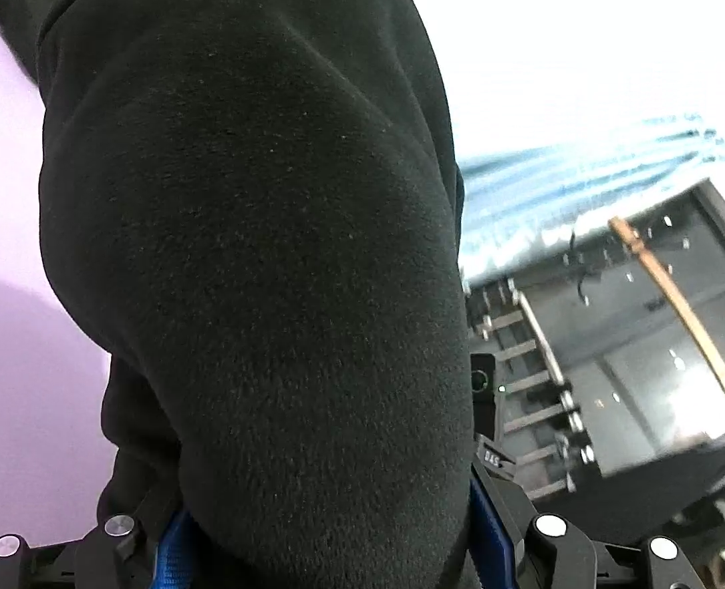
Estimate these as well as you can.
(1) How much larger is the depth of the spot at pixel (647, 493) than that of the black fleece garment at pixel (260, 259) in inches? Roughly is fine. Tell me briefly.
Solution: About 34 in further away.
(2) Identify whichever of the spot at pixel (643, 469) and the spot at pixel (47, 411) lies farther from the camera. Tell me briefly.
Solution: The spot at pixel (643, 469), I'd say.
(3) From where this photo was taken, how far away is the spot at pixel (597, 325) in inches? Roughly is fine. Tell me briefly.
Solution: Around 58 in.
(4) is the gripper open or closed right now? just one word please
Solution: open
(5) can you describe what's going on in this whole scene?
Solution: a big piece of dark, fuzzy fabric fills the middle of the view, between the gripper's fingers at the bottom. there's a plain pale purple surface on the left. on the right, the blurry background has some light blue material, a rack-like frame with rungs and a wooden stick.
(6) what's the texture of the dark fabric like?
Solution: it looks soft and fuzzy, like fleece, with a few tiny specks of lint on it.
(7) Is the spot at pixel (44, 341) at less than 8.4 in from the camera? (Y/N)
Solution: N
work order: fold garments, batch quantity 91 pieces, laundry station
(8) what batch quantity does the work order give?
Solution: the batch quantity is 91 pieces.
